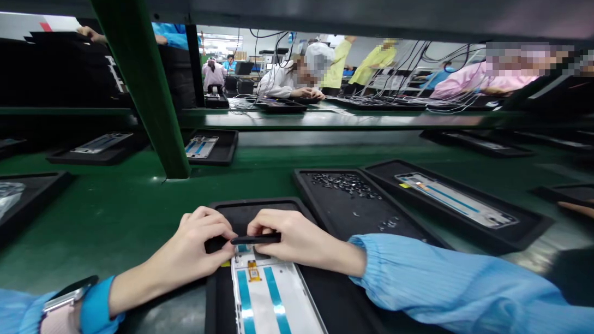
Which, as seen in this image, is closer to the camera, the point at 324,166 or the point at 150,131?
the point at 150,131

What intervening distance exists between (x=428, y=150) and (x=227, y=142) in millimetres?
645

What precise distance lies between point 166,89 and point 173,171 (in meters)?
0.19

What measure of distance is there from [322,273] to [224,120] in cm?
93.5

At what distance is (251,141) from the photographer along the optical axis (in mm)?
587

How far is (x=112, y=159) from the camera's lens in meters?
0.30

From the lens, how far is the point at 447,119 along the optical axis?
156.1 cm

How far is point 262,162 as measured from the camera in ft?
1.44

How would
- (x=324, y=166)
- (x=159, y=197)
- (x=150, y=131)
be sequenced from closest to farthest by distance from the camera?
1. (x=150, y=131)
2. (x=159, y=197)
3. (x=324, y=166)

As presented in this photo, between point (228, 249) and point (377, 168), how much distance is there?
422 mm

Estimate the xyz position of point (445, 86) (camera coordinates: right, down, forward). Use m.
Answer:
(1.265, -0.968, 2.006)

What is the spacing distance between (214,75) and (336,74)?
2.30 m

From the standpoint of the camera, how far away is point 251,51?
4.68 meters

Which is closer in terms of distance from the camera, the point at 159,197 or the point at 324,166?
the point at 159,197

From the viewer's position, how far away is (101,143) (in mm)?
344

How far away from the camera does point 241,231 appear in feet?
0.80

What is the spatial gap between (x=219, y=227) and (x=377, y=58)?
16.230ft

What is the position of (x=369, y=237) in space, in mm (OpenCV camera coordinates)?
(77, 105, 235)

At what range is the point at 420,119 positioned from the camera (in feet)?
4.71

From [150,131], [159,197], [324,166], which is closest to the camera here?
[150,131]

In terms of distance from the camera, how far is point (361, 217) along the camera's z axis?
12.86 inches

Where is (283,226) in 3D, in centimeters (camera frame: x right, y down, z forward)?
(-1.6, 8.7, 19.6)
